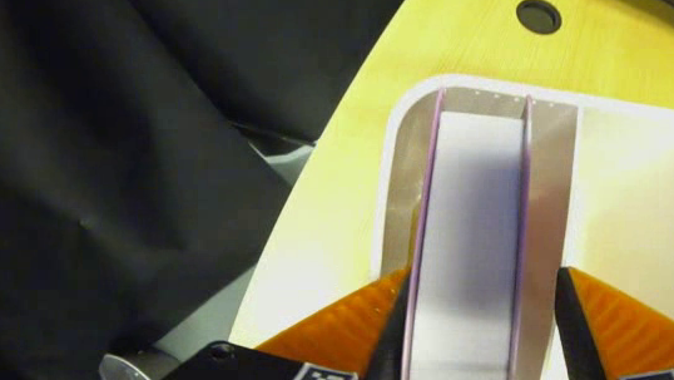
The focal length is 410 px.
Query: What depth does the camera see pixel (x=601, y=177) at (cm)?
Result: 25.5 centimeters
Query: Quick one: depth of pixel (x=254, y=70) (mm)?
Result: 610 millimeters
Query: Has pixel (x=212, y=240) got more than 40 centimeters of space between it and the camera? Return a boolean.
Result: True
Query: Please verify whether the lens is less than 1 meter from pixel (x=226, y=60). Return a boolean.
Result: True
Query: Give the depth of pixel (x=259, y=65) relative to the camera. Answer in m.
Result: 0.601 meters
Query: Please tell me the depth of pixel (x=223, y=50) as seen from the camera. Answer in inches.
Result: 21.2 inches
